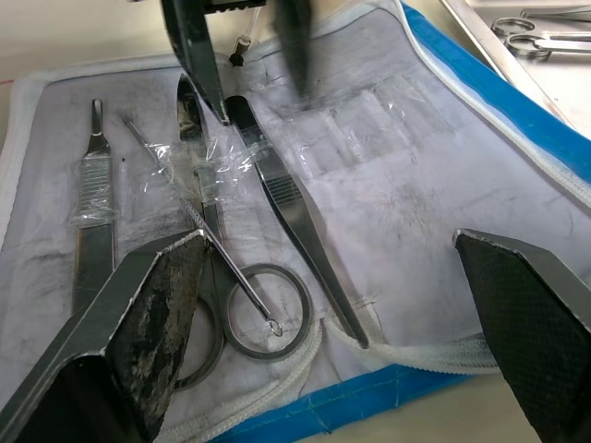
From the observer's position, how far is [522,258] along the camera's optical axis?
0.235ft

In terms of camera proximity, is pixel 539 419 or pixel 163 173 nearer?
pixel 539 419

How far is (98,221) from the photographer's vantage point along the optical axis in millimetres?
114

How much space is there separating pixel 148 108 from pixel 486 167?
0.131 m

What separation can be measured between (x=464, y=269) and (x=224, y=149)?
8.8 centimetres

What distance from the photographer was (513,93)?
5.15 inches

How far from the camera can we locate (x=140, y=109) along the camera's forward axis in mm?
149

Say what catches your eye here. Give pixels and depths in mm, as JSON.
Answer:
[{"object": "flat handle", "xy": [91, 199], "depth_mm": 121}]

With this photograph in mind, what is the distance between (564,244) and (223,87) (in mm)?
139

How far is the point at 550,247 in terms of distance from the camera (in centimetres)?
9.8

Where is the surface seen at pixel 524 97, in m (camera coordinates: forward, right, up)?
(0.128, 0.081, 0.043)

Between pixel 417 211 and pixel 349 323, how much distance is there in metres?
0.041

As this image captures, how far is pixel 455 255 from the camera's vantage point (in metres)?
0.102

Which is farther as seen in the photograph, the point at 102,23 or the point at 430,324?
the point at 102,23

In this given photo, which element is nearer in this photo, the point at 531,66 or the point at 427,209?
the point at 427,209

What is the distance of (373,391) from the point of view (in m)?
0.085

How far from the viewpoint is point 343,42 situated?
16.4 centimetres

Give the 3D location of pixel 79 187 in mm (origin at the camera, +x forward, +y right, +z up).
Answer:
(124, -75, 11)
